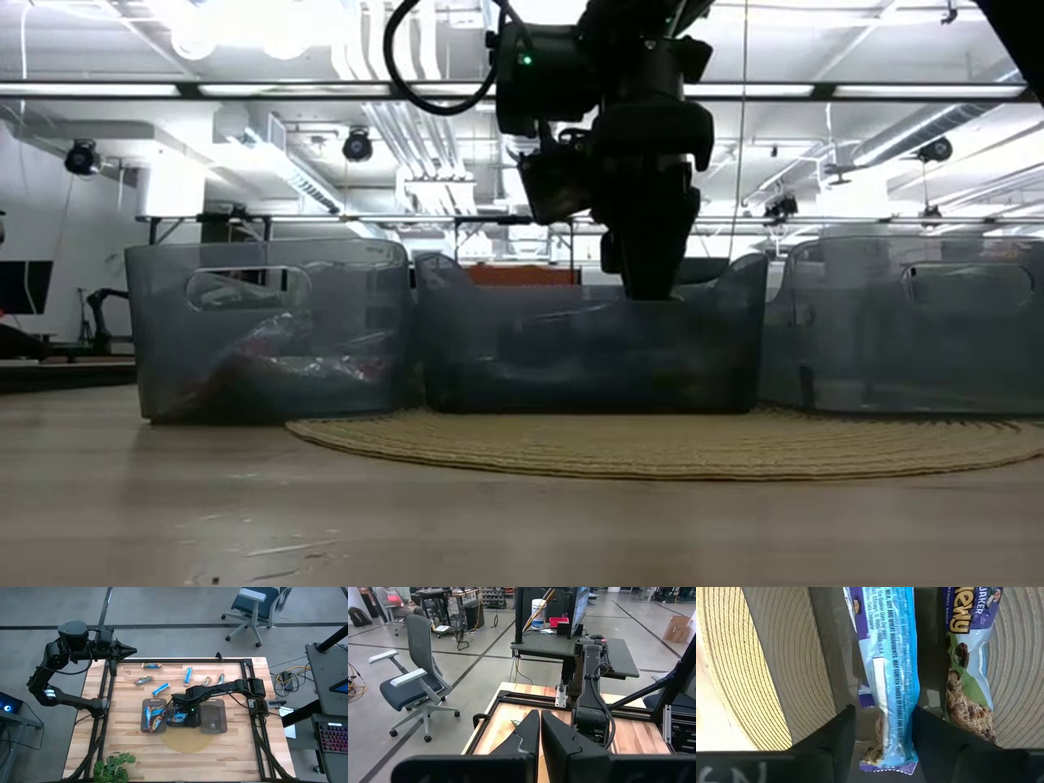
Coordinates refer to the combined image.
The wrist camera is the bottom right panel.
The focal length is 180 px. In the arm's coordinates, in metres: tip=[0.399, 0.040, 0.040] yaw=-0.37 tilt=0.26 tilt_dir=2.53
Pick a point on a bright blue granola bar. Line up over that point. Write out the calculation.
Bright blue granola bar: at (889, 668)
Spot straight below the gripper: (885, 713)
Error right in the image ≈ 0.003 m
Error up in the image ≈ 0.031 m
Image right, in the arm's axes = (cos(yaw), sin(yaw)) = (cos(-0.37), sin(-0.37)) = (0.932, -0.362)
Image up, in the arm's axes = (-sin(yaw), cos(yaw)) = (0.362, 0.932)
Move = error right × image right + error up × image up = 0.003 × (0.932, -0.362) + 0.031 × (0.362, 0.932) = (0.014, 0.028) m
Target = tip + move = (0.399, 0.040) + (0.014, 0.028) = (0.413, 0.068) m
Length of the move = √(0.014² + 0.028²) = 0.031 m
Lined up before the move (within 0.02 m)? 0.031 ≥ 0.02, so no
